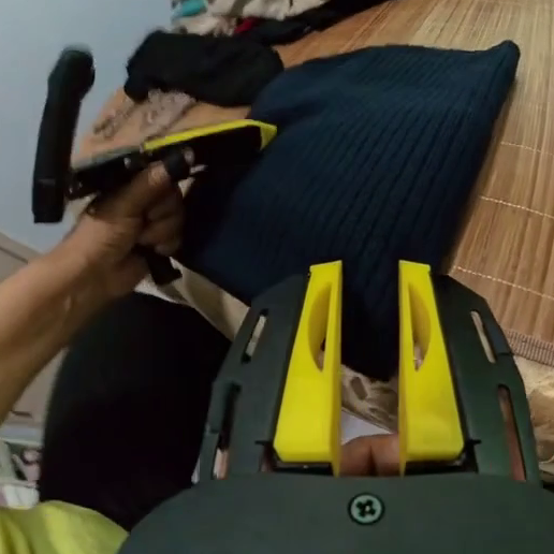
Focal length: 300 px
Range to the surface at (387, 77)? 0.275m
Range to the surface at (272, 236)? 0.250m
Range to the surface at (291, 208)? 0.242m
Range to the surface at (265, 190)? 0.265m
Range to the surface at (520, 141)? 0.210m
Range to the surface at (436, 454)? 0.053m
